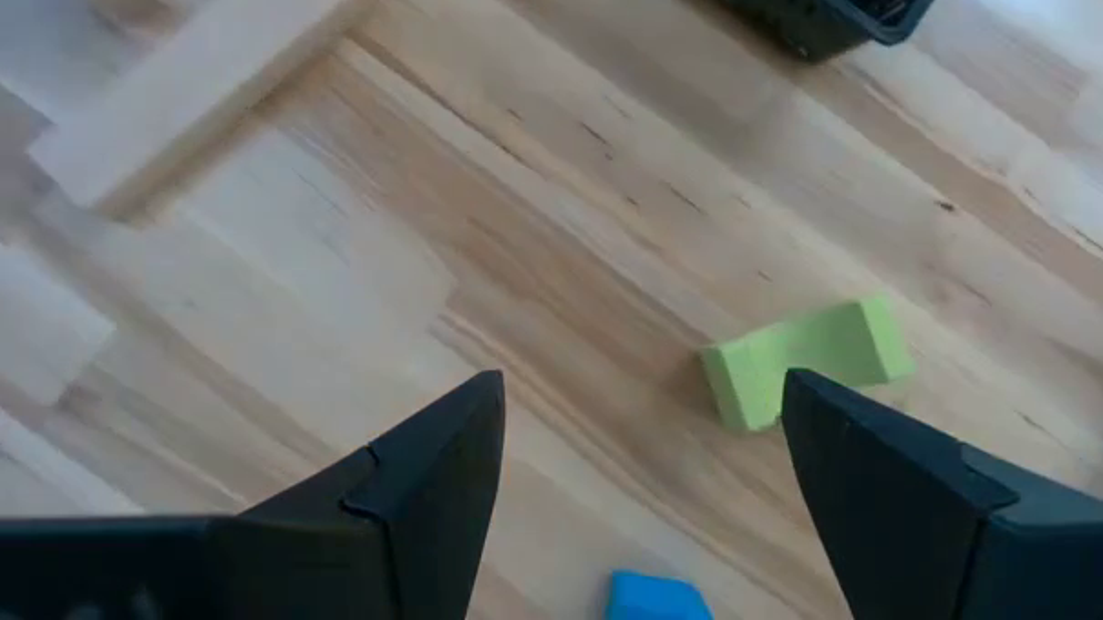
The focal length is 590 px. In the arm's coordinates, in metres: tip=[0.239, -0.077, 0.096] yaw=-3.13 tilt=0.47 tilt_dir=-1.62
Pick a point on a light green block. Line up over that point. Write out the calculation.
Light green block: pixel (841, 340)
Where the gripper would land: (612, 376)
Offset right in the image: about 0.078 m
Offset up in the image: about 0.013 m
Image right, in the arm's axes = (cos(yaw), sin(yaw)) = (cos(-3.13), sin(-3.13)) = (-1.000, -0.012)
Image up, in the arm's axes = (-sin(yaw), cos(yaw)) = (0.012, -1.000)
Move = offset right * image right + offset up * image up = 0.078 * (-1.000, -0.012) + 0.013 * (0.012, -1.000) = (-0.078, -0.014) m
Target = tip + move = (0.239, -0.077) + (-0.078, -0.014) = (0.161, -0.091) m
Distance to move = sqrt((-0.078)^2 + (-0.014)^2) = 0.079 m
Lined up before the move (within 0.02 m)? 0.079 >= 0.02, so no
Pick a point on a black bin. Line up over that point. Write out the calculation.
Black bin: pixel (821, 19)
Where the gripper would land: (612, 376)
Offset right in the image: about 0.067 m
Offset up in the image: about 0.118 m
Image right, in the arm's axes = (cos(yaw), sin(yaw)) = (cos(-3.13), sin(-3.13)) = (-1.000, -0.012)
Image up, in the arm's axes = (-sin(yaw), cos(yaw)) = (0.012, -1.000)
Move = offset right * image right + offset up * image up = 0.067 * (-1.000, -0.012) + 0.118 * (0.012, -1.000) = (-0.066, -0.119) m
Target = tip + move = (0.239, -0.077) + (-0.066, -0.119) = (0.173, -0.196) m
Distance to move = sqrt((-0.066)^2 + (-0.119)^2) = 0.136 m
Lined up before the move (within 0.02 m)? 0.136 >= 0.02, so no
